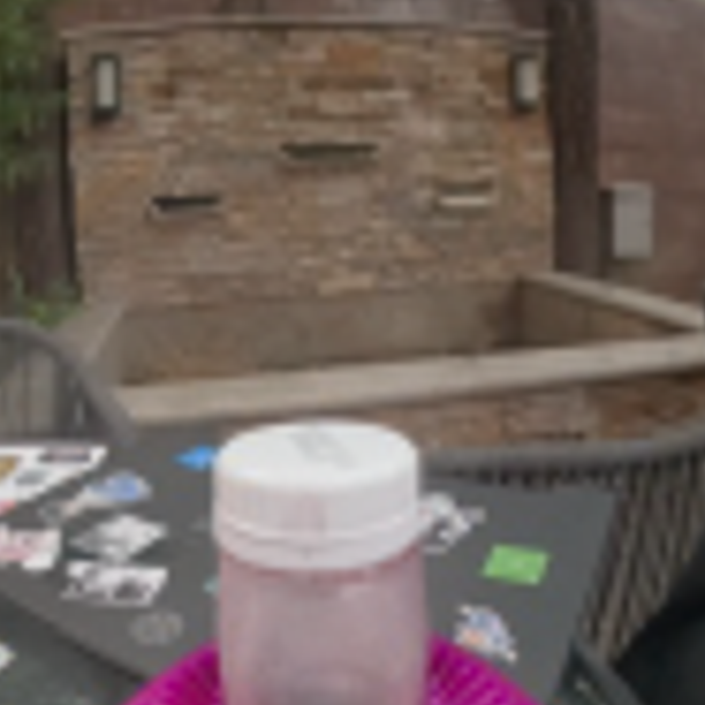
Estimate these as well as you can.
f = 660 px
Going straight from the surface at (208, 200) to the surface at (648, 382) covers 2294 millimetres.
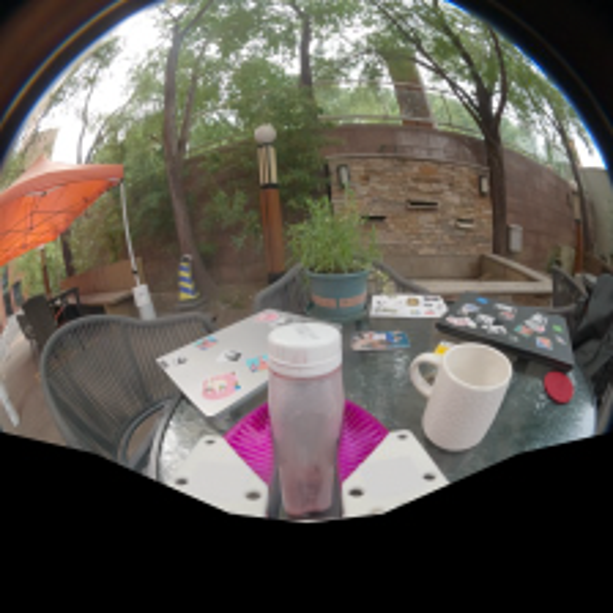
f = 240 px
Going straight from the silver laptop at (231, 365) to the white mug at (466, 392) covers 335 millimetres.
